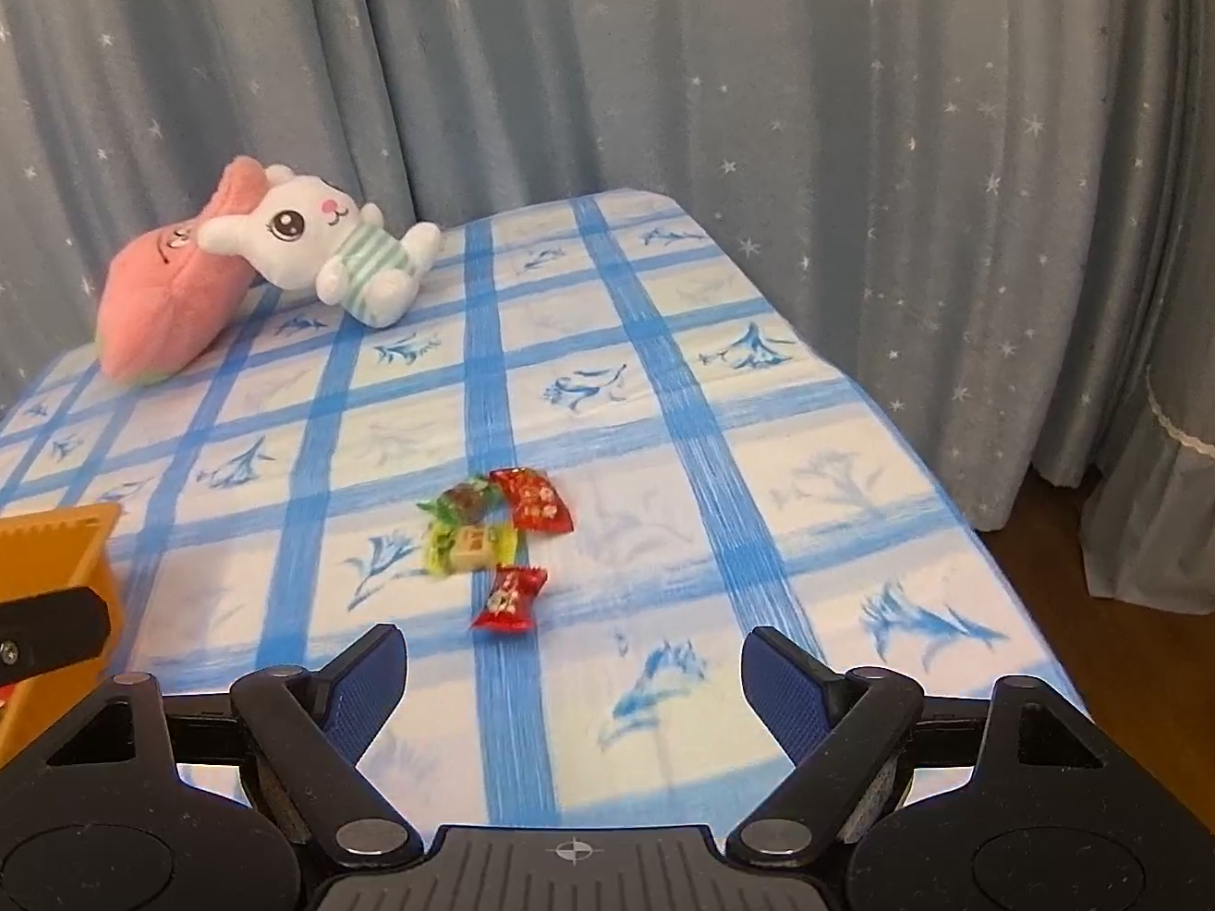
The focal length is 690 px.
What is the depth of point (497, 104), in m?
0.66
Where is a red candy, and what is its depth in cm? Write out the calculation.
Position in the image: (516, 585)
Edge pixels: (500, 632), (519, 566)
Size in the image = √((519 - 500)² + (632 - 566)²) = 69 px
Actual size ≈ 3.1 cm
Depth = focal length × actual size / size in the image = 690 × 3.1 / 69 = 31.0 cm
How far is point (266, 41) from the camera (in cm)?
55.9
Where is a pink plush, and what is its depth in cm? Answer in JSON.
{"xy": [166, 301], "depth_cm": 51.2}
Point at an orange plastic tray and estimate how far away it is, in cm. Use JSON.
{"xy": [38, 552], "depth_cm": 33.3}
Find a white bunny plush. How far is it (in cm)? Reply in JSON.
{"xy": [305, 235], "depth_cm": 49.4}
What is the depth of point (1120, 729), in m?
0.83
